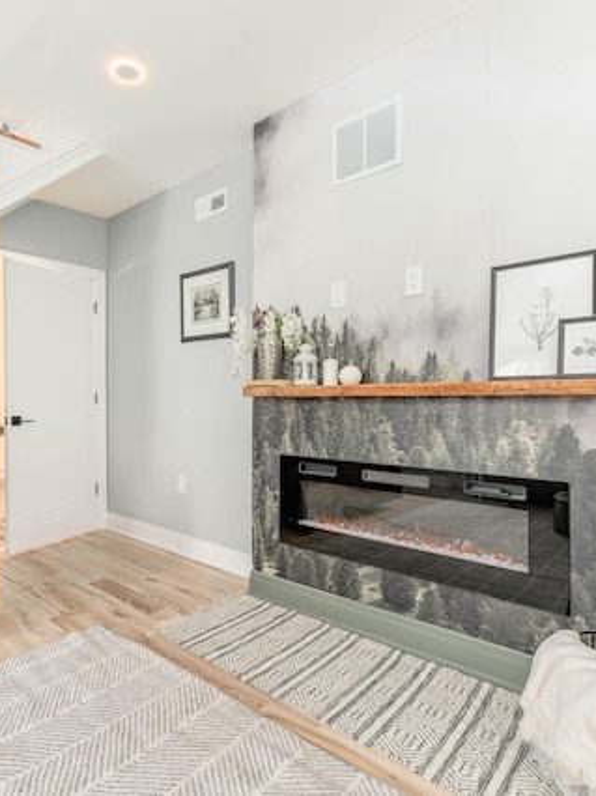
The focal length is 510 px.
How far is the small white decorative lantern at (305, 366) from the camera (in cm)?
265.2
